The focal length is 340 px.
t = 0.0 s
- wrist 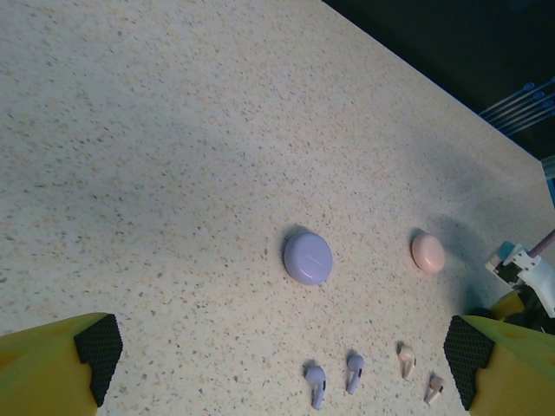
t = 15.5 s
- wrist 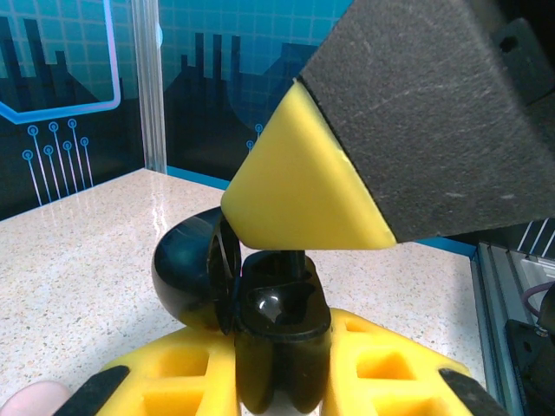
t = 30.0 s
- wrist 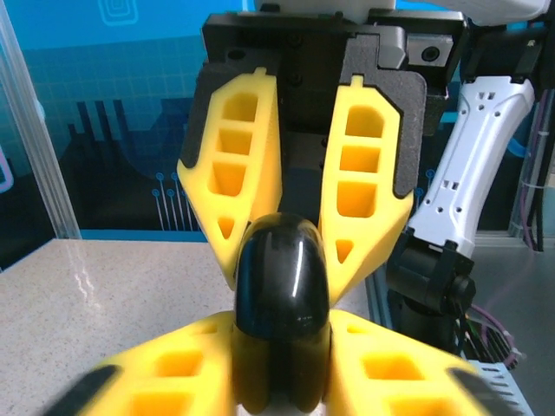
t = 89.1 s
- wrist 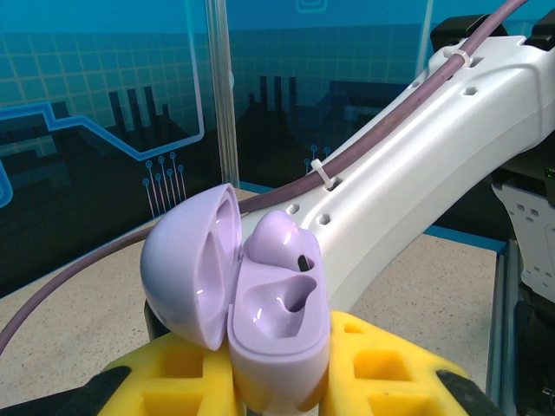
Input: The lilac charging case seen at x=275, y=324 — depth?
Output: 6.8 centimetres
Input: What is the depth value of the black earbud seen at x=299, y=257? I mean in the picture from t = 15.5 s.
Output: 8.8 centimetres
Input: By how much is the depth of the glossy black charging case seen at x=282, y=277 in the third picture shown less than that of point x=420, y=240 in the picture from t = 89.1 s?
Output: 63.3 centimetres
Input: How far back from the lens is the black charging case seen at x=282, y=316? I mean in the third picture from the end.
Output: 7.6 centimetres
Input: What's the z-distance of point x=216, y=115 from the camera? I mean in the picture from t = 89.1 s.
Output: 94.8 centimetres
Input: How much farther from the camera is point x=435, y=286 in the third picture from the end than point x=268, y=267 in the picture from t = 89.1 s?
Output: 40.1 centimetres
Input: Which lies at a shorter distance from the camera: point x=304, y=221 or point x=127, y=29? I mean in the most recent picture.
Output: point x=304, y=221
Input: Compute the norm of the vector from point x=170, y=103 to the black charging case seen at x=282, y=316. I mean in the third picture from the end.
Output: 78.8 centimetres
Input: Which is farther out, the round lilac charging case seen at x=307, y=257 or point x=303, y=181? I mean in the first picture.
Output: point x=303, y=181
